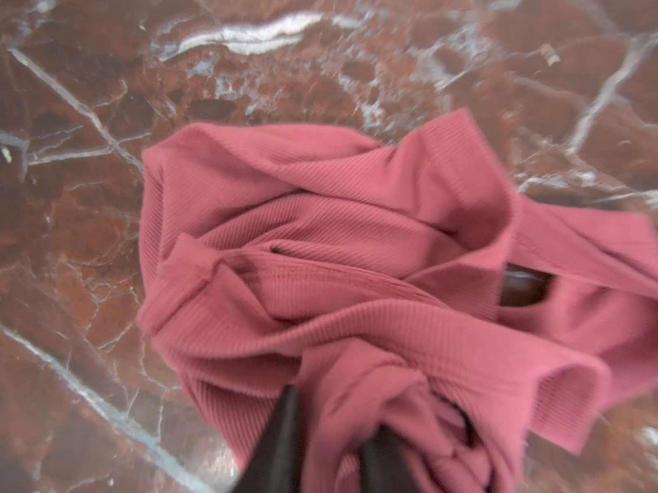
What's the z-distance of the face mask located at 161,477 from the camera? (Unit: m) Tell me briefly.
No face mask in view, so I can't say.
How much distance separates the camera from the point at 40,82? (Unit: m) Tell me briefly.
From the viewpoint of this photo, the point at 40,82 is 0.167 meters away.
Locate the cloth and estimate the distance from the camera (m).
323,238, 0.126 meters
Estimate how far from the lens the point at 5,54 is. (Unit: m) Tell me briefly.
The z-distance from the camera to the point at 5,54 is 0.169 meters.
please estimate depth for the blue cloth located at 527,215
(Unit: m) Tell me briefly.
I can't find the blue cloth in this picture.
